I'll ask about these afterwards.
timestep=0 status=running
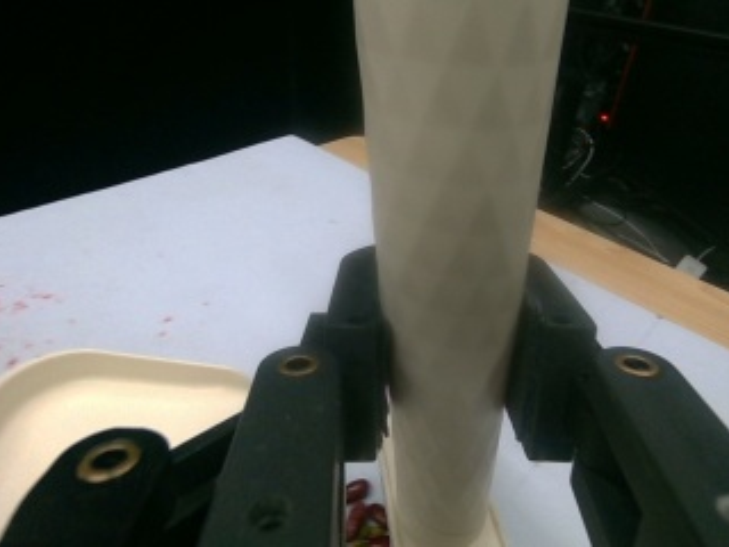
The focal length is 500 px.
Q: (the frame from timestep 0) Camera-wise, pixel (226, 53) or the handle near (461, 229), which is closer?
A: The handle near (461, 229).
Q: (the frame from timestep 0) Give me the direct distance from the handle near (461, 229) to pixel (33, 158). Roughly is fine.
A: 97 centimeters.
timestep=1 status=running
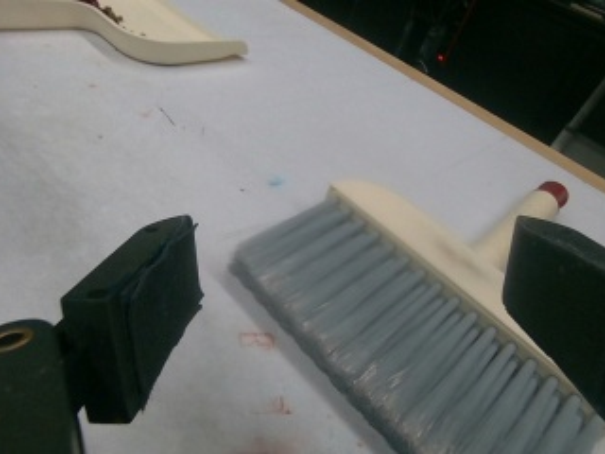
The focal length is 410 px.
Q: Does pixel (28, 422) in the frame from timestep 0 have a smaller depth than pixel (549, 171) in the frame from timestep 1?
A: Yes.
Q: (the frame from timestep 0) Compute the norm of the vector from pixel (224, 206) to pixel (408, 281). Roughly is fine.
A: 36 centimeters.
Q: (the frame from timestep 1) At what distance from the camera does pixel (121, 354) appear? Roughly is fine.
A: 7 centimeters.
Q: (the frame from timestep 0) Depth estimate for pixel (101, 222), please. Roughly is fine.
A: 39 centimeters.
